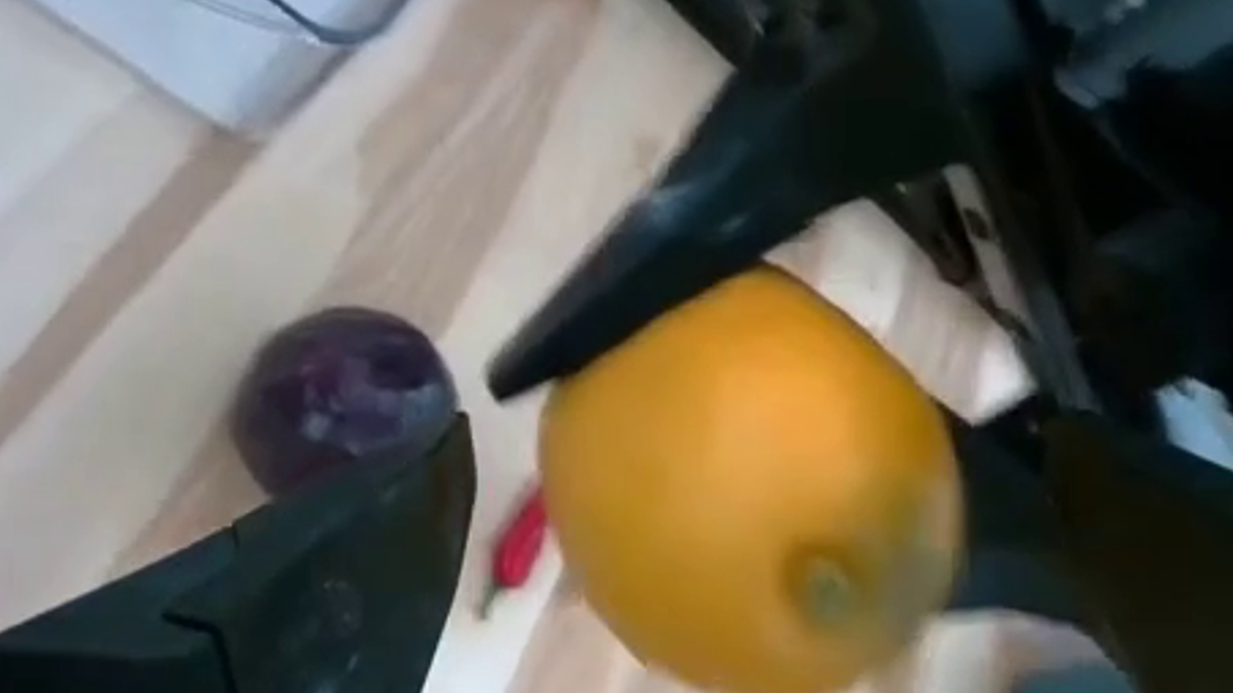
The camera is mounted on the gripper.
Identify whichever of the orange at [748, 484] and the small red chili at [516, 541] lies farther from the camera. Looks like the small red chili.
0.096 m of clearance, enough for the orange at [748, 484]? yes
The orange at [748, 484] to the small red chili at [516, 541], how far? Somewhere around 24.4 cm.
